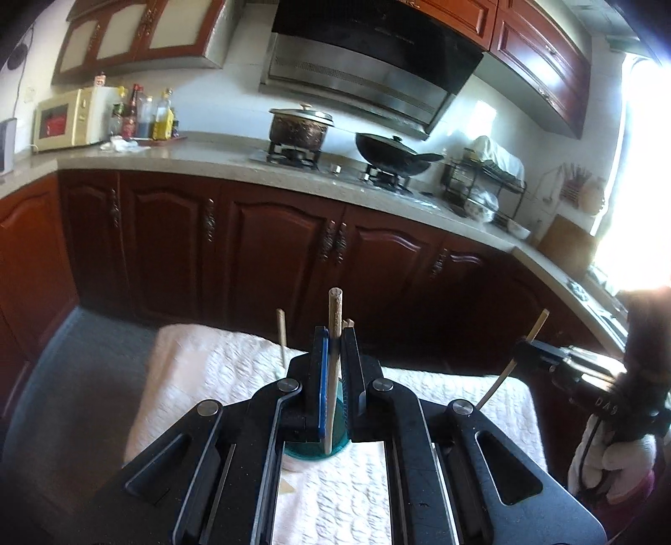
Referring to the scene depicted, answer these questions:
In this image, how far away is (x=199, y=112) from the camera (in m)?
0.982

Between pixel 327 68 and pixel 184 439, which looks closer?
pixel 184 439

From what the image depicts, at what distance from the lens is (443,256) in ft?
3.072

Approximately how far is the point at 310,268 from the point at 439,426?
2.769 ft

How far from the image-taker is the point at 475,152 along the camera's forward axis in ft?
3.583

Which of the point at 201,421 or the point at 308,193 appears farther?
the point at 308,193

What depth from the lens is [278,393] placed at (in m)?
0.077

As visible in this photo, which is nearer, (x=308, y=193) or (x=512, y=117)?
(x=308, y=193)

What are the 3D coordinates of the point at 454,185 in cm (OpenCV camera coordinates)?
(69.2, -50.4, 127.7)

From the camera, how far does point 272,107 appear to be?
1.037 metres

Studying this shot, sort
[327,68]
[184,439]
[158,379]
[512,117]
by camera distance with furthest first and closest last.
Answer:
1. [512,117]
2. [327,68]
3. [158,379]
4. [184,439]

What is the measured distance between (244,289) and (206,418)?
89.6 centimetres

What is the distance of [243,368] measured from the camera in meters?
0.411

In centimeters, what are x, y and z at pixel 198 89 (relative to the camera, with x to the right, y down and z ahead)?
(-66.2, -92.2, 91.3)

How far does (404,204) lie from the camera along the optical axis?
31.18 inches

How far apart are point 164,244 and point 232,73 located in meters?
0.886

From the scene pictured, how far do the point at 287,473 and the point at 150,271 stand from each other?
87.2 centimetres

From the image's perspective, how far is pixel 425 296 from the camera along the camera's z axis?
102.5 centimetres

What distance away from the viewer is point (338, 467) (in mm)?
330

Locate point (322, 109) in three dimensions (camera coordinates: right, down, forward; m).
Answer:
(-0.044, -0.802, 1.069)

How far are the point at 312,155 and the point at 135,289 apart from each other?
0.931 m

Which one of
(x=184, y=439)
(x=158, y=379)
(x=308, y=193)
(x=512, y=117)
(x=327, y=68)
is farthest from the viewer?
(x=512, y=117)

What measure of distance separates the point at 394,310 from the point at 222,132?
1.179 meters
